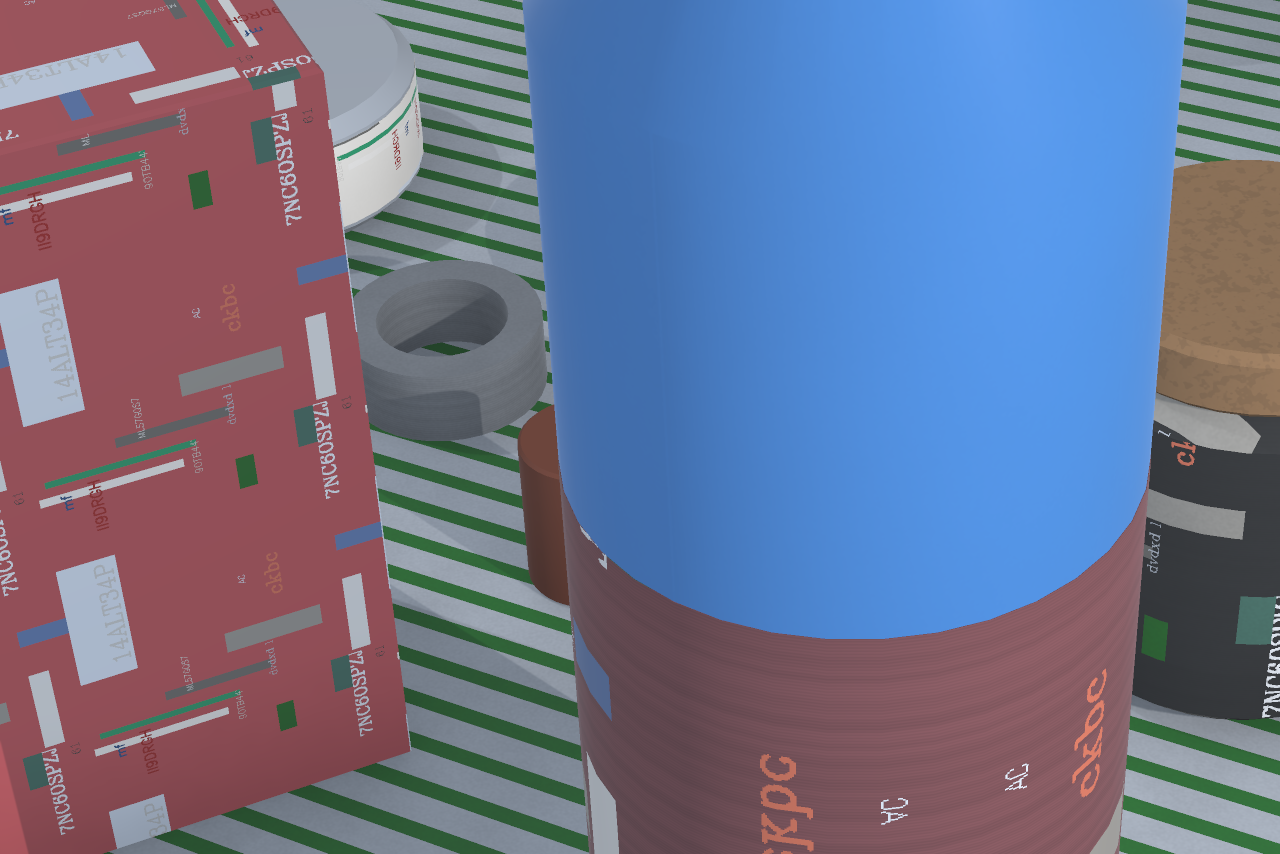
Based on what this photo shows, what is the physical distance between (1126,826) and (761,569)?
213mm

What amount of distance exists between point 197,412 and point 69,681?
6.3cm

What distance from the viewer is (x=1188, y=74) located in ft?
2.65

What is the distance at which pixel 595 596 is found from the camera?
425 mm

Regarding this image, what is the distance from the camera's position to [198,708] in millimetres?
575

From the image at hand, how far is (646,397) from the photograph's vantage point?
38.7cm

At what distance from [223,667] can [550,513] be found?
0.09 metres

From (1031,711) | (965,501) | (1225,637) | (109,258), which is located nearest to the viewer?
(965,501)

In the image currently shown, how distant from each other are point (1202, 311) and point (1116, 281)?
0.18m

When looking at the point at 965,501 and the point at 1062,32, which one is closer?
the point at 1062,32

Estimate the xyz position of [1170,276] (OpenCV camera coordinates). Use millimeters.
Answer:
(104, -29, 566)

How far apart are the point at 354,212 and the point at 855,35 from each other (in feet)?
1.38

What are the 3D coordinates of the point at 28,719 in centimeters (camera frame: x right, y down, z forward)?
(-11.8, 5.6, 55.9)

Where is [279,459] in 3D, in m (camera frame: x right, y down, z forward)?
(-0.068, 0.006, 0.549)

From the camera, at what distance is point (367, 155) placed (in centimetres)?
75.0

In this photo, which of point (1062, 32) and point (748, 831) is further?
point (748, 831)

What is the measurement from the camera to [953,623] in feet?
1.31

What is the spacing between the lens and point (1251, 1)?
836 millimetres

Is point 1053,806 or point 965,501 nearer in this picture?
point 965,501

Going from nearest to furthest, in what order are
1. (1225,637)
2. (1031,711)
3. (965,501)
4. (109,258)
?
(965,501) < (1031,711) < (109,258) < (1225,637)

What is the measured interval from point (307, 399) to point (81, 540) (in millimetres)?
49

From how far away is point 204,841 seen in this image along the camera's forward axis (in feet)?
1.93

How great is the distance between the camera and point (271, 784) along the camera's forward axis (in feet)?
1.95
